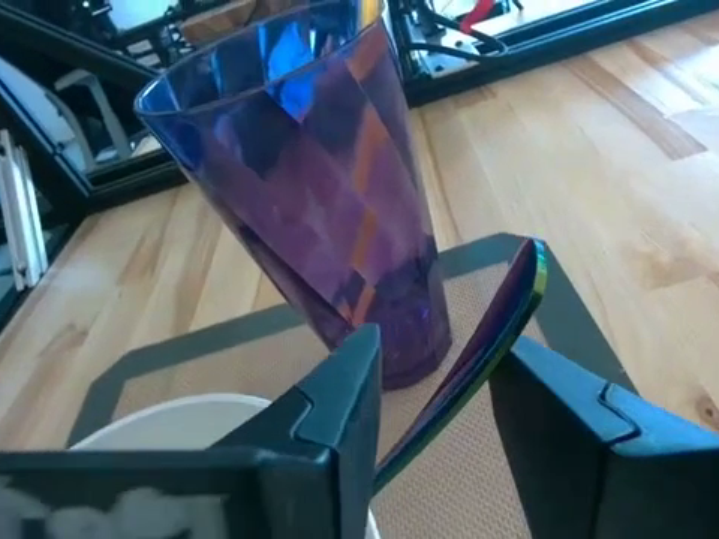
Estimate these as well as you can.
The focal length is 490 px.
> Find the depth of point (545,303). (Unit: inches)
9.5
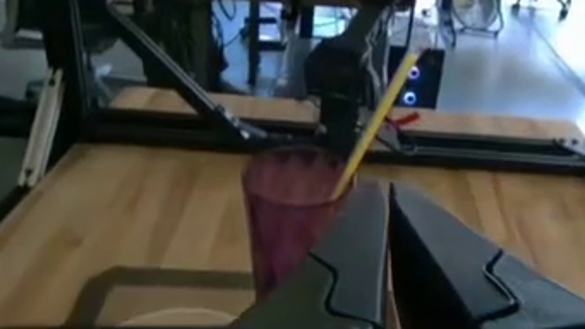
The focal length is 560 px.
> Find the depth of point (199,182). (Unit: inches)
28.1
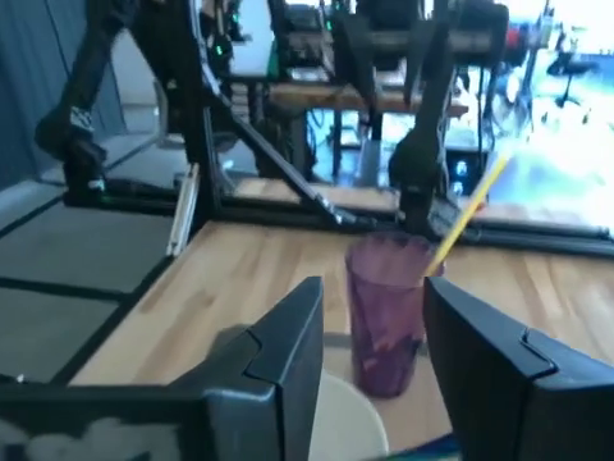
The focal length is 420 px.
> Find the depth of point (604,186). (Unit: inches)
107.9
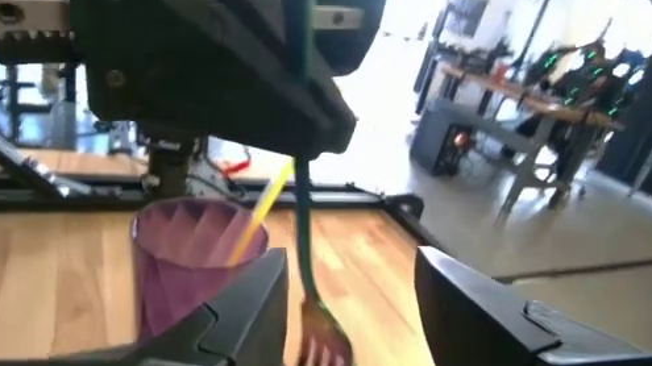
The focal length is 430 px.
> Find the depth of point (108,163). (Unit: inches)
25.3
